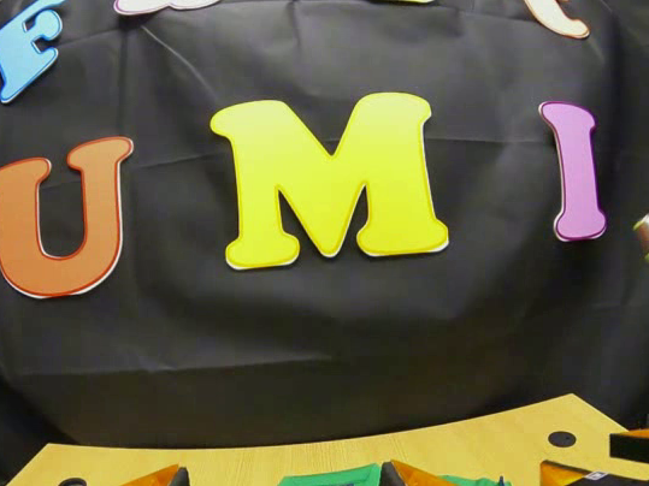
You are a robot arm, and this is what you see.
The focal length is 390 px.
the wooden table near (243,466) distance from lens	49.1 centimeters.
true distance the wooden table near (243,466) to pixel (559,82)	99.0 centimeters.
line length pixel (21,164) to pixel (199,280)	43.0 centimeters.
